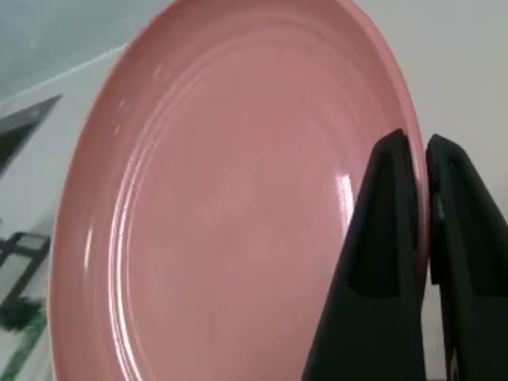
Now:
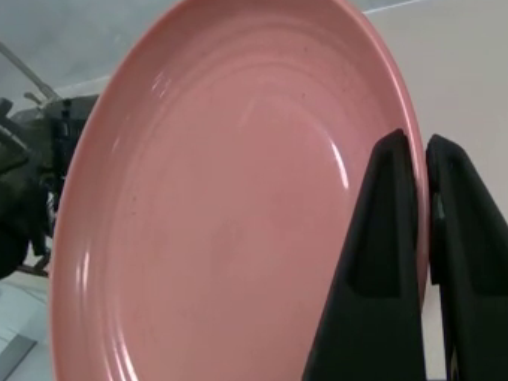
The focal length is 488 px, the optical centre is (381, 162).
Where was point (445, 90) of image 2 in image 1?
hidden
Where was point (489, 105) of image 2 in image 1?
[408, 79]
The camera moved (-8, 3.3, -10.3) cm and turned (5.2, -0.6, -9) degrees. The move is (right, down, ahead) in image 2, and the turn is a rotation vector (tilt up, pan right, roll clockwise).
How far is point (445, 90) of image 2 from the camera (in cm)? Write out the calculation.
Same point in image 1: hidden, so can't triangulate
Depth by eye ~ 56.5 cm
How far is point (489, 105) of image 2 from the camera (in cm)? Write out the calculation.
Same point in image 1: (408, 79)
Lens distortion: small
Without the rotation = (408, 79) rotated by (-5.2, 0.6, 9) degrees = (422, 129)
Shift in x = 422 - 489 = -67 px
Pixels from centre = 422 - 381 = 41 px
Depth = (focal length * move right - pixels from centre * move ahead) / shift = (488 * (-8) - 41 * (-10.3)) / (-67) = (-3904 - (-422.3)) / (-67) = -3481.7 / (-67) = 52.0 cm
